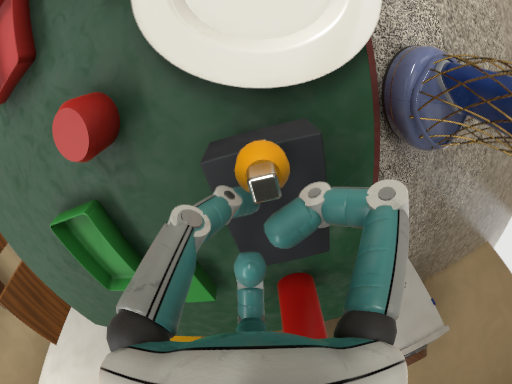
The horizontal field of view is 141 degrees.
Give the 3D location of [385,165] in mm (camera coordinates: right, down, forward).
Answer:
(782, -160, 1080)

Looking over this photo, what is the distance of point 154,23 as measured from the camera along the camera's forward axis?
0.399 feet

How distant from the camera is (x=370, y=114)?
0.191m

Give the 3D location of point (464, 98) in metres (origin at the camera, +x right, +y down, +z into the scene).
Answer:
(0.924, -0.414, 0.515)

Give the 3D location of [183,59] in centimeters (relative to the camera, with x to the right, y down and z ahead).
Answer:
(-6.1, -11.2, 14.4)

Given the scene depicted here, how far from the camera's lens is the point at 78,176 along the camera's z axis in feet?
0.703

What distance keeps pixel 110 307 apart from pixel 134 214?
1.472 ft

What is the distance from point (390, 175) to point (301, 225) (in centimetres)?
132.8

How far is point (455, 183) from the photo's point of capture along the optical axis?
1181mm

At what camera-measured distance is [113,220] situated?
257 mm

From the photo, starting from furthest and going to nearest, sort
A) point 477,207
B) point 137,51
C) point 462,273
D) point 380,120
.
point 462,273
point 477,207
point 380,120
point 137,51

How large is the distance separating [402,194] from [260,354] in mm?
71

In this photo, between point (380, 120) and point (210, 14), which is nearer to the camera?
point (210, 14)

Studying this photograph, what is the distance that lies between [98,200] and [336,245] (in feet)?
1.190

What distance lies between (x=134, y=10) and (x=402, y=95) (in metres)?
0.993

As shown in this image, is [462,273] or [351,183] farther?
[462,273]

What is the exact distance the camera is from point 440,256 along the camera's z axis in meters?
1.780

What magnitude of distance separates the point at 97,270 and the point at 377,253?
1.470ft

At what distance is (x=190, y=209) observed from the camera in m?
0.086

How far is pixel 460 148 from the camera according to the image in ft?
3.302

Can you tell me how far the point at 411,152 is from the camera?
1.033 metres

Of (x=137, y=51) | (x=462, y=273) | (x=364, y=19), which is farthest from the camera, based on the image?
(x=462, y=273)

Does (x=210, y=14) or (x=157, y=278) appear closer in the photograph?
(x=157, y=278)
